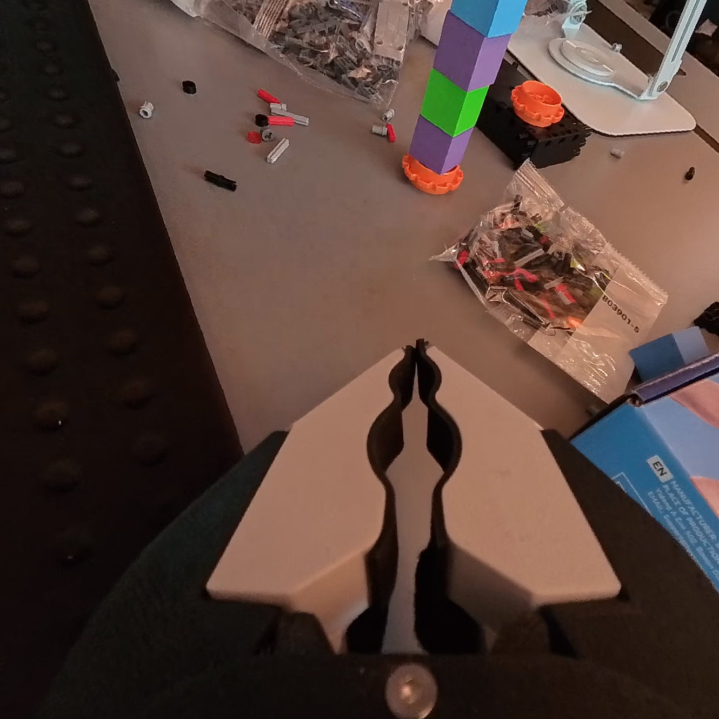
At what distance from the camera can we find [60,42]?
0.877 feet

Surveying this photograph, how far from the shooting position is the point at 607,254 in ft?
0.88

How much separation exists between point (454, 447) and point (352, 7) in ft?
1.30

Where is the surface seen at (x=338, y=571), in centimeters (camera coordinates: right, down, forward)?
(-0.2, 3.3, 6.5)

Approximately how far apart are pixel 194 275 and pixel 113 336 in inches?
2.32

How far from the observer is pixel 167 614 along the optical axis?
0.205 feet

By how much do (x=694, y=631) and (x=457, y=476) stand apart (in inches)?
1.65

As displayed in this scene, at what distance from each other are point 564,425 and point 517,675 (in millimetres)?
173

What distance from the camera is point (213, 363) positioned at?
19.3cm

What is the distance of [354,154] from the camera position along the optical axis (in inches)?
11.66

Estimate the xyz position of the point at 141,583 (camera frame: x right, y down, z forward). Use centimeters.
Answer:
(-3.1, 3.4, 6.7)

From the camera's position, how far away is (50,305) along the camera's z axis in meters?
0.17

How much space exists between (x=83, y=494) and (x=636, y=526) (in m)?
0.15

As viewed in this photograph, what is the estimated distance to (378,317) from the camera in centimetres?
22.1

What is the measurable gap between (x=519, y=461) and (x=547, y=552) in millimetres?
21

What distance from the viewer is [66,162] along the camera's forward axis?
0.706 feet

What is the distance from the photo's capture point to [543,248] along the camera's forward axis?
0.26 m

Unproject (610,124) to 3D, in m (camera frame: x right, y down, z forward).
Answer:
(0.232, -0.212, 0.383)
